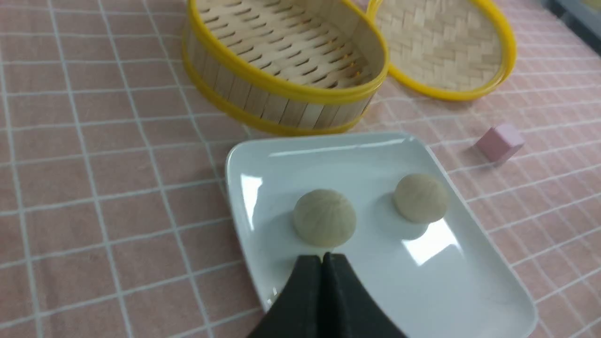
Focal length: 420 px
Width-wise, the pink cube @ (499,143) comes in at 0.050 m.
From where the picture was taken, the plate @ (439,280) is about 0.379 m away.
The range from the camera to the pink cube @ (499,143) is 0.515 m.
